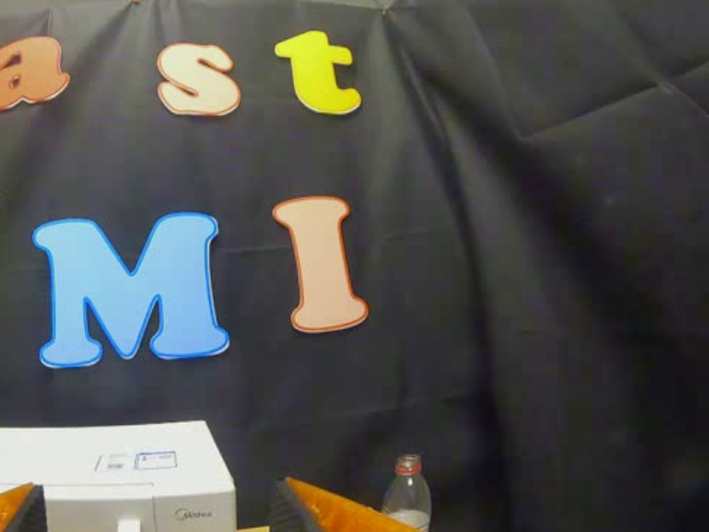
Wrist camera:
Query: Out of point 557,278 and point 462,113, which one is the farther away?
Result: point 462,113
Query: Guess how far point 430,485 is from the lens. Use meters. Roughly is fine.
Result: 0.84 meters
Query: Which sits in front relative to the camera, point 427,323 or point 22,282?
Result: point 22,282
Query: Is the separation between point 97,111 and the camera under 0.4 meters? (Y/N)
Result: N
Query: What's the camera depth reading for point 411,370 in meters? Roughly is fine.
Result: 0.91 meters
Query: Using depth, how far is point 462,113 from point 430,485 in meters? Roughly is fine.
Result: 0.85 meters
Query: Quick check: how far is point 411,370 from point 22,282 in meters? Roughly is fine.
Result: 0.75 meters
